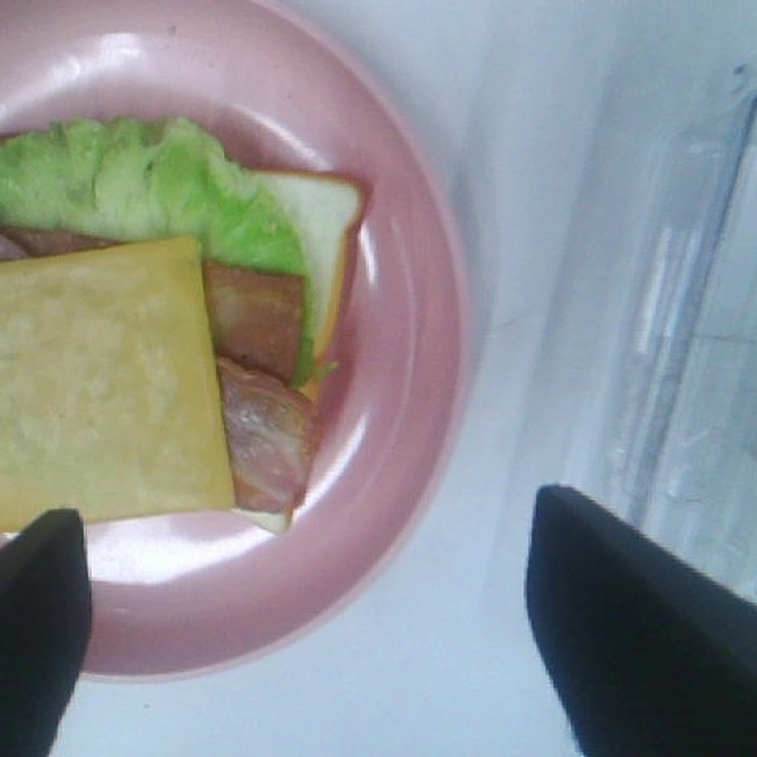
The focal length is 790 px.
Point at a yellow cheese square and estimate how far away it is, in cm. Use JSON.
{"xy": [67, 369], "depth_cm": 22.6}
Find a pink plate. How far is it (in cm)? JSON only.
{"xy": [196, 592], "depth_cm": 26.2}
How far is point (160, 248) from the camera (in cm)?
22.0
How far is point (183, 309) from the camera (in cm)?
22.0
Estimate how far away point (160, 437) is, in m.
0.228
